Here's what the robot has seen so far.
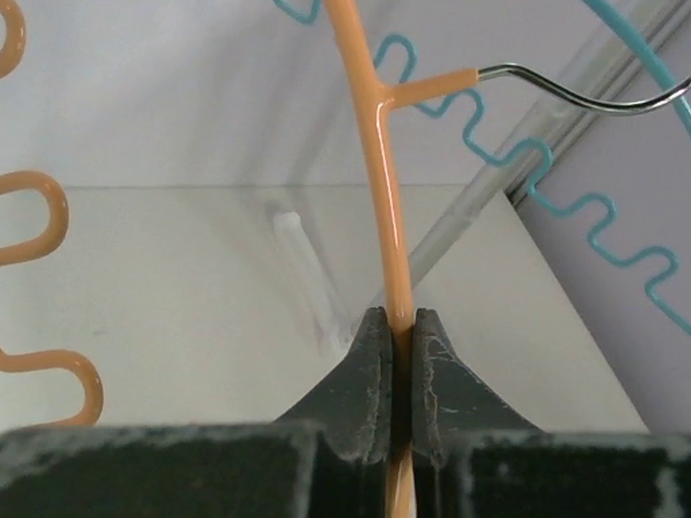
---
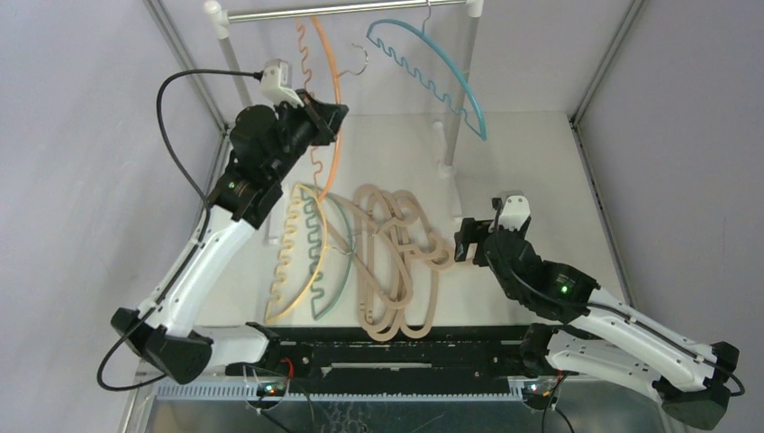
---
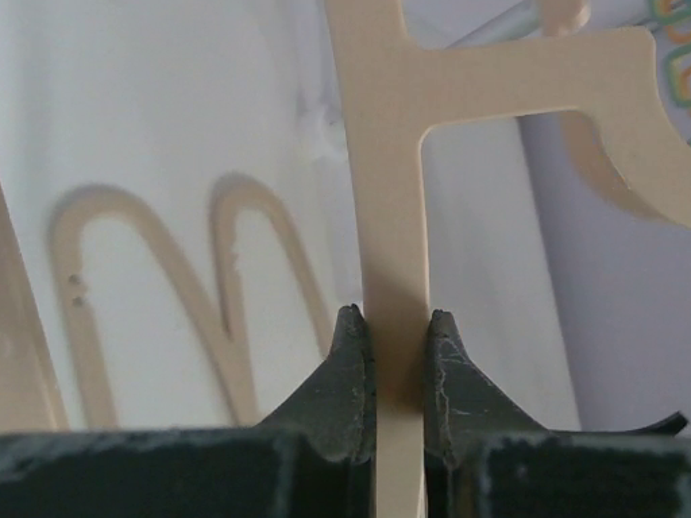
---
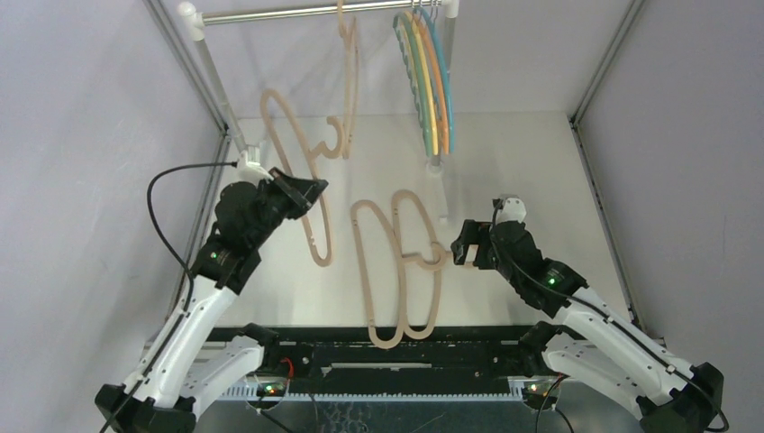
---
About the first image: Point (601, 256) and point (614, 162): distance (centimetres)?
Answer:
14.9 cm
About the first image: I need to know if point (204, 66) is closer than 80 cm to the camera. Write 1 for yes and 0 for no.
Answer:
1
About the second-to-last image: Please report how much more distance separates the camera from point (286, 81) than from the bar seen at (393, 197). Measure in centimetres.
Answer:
46.6 cm
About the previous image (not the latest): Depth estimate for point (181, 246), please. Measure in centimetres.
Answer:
46.3 cm
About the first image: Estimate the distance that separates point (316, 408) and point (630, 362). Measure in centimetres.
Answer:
88.9 cm
